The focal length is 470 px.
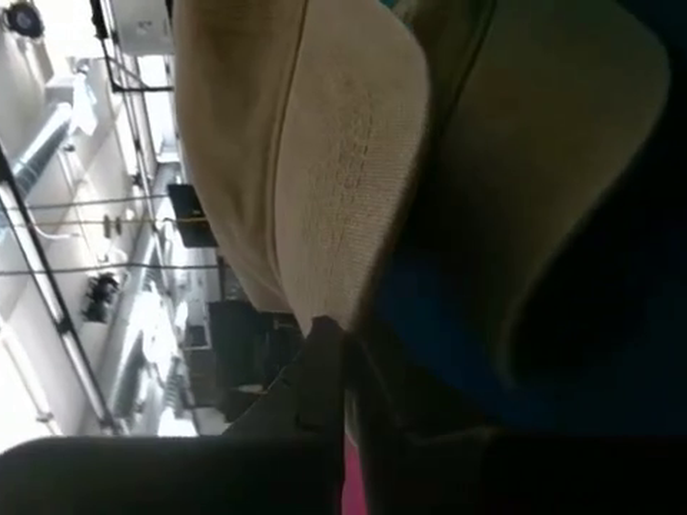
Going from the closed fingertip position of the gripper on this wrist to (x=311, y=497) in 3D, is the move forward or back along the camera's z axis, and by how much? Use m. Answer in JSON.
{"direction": "back", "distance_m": 0.073}

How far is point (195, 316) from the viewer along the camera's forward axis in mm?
4802

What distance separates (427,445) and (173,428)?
5.220 m

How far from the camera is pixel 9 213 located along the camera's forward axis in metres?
2.564

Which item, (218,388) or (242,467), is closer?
(242,467)

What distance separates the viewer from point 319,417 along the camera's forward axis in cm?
6.2

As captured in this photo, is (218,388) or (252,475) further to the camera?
(218,388)

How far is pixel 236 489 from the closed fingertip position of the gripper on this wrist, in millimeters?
75

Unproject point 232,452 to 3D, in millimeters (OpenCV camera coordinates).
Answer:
(-8, 15, 34)

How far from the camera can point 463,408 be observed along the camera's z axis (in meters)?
0.067

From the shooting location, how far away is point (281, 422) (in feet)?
0.197

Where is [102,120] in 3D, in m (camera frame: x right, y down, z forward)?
(-2.483, -1.409, 4.559)

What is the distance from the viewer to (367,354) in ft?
0.282

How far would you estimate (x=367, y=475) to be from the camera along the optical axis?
8.1 centimetres

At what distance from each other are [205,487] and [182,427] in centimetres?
524.6

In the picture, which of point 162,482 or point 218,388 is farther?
point 218,388

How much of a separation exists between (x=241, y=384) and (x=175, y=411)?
73.1 centimetres

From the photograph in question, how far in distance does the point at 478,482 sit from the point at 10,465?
0.130 ft

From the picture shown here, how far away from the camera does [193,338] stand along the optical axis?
15.723ft

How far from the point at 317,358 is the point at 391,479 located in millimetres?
23

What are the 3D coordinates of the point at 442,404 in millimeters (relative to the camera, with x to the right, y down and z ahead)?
(14, 21, 67)

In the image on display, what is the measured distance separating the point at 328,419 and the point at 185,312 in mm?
5058

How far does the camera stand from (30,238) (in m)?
2.699

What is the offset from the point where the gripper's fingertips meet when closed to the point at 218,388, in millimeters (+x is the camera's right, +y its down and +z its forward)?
(-1334, 1371, 4704)
